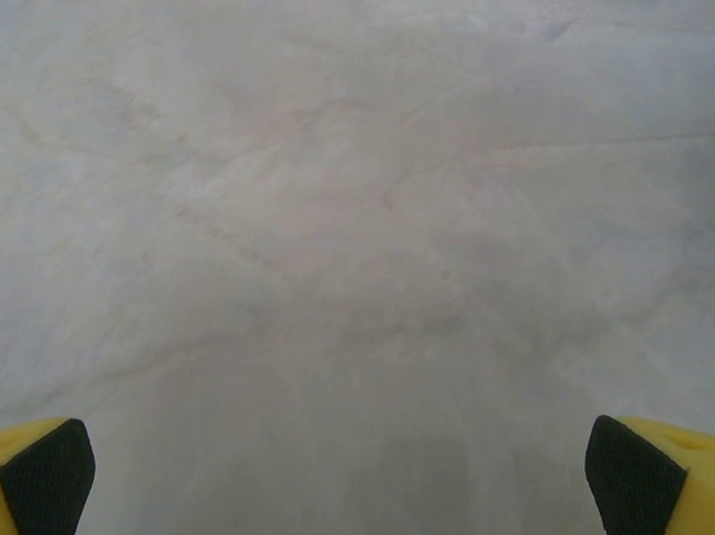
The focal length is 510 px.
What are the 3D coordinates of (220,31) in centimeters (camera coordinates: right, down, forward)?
(-5.3, -9.1, 19.0)

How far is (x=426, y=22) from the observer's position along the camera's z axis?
182 mm

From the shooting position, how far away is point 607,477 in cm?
9.0

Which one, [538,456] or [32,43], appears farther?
[32,43]

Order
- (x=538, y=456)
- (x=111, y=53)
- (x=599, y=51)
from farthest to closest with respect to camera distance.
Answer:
1. (x=111, y=53)
2. (x=599, y=51)
3. (x=538, y=456)

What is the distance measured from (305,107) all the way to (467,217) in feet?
0.22

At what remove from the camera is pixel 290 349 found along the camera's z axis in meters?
0.14

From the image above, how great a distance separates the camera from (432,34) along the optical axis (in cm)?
18.0

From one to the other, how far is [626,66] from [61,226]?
19.3 cm

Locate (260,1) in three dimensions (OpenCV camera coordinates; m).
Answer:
(-0.038, -0.105, 0.195)

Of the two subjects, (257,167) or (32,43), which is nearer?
(257,167)

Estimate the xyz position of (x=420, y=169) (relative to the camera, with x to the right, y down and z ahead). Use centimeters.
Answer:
(2.0, -3.0, 15.9)

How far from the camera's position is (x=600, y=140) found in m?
0.16

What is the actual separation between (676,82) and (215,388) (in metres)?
0.17

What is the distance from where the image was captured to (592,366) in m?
0.13

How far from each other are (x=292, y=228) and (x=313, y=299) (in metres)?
0.02

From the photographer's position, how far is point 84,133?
0.18 m

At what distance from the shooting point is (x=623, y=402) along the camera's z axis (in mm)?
128

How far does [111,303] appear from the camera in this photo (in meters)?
0.15

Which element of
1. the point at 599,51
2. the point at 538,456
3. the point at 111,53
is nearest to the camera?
the point at 538,456

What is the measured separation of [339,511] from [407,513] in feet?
0.05

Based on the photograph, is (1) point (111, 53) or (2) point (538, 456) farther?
(1) point (111, 53)

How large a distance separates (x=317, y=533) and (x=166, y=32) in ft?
0.60
